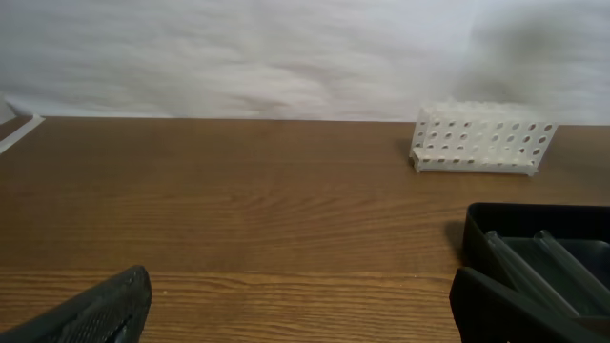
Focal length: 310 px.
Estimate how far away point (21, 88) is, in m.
0.611
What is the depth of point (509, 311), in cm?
7.0
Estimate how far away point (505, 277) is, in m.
0.261
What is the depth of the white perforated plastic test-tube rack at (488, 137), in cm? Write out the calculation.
True size ≈ 10.2 cm
Edge pixels: (482, 172), (484, 103)
Size in the image = √((484 − 482)² + (172 − 103)²) = 69 px
Distance from the camera = focal length × true size ÷ size in the image = 310 × 10.2 ÷ 69 = 45.8 cm
